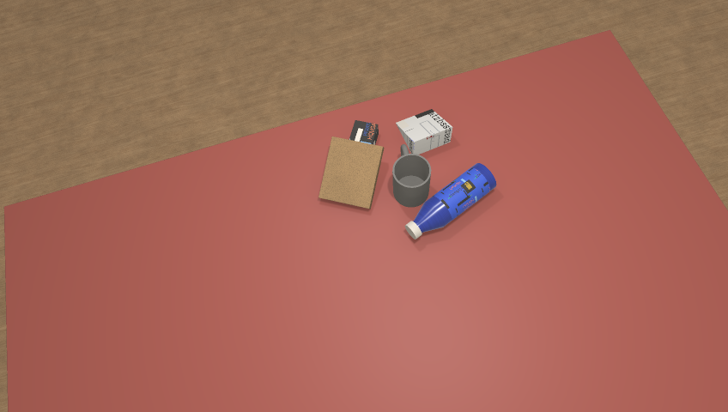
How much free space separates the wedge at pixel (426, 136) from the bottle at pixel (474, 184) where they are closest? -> 3.0 in
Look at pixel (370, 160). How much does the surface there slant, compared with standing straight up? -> 68 deg
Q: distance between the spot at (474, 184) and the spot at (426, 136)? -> 4.9 in
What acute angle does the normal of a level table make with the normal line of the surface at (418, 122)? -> 33 deg
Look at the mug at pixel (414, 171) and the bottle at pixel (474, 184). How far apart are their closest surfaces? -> 0.4 in
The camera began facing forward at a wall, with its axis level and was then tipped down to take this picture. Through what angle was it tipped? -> 66 deg
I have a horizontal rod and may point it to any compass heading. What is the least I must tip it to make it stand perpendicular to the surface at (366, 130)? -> 90 deg
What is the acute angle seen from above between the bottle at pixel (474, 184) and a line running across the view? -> 37 deg
